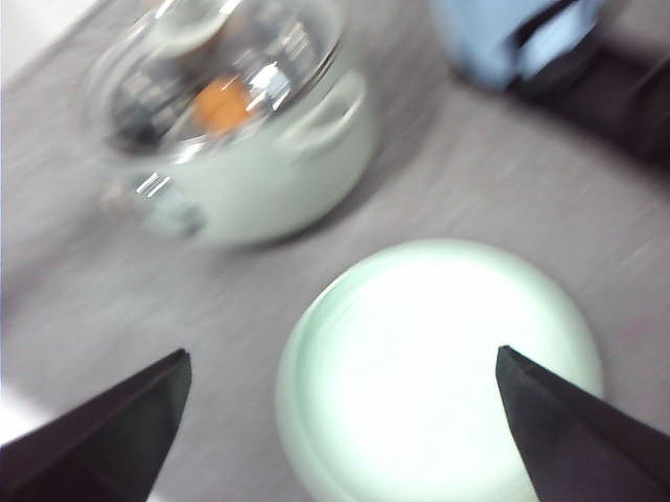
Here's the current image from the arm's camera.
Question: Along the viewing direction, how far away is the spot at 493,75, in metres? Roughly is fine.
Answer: 0.43 m.

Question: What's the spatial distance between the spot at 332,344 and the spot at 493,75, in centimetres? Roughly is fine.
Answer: 28 cm.

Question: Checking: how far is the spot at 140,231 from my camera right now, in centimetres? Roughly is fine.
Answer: 50 cm.

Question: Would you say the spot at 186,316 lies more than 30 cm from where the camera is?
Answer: Yes.

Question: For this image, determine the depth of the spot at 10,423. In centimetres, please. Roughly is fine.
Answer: 41 cm.

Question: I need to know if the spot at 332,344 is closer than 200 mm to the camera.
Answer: No.

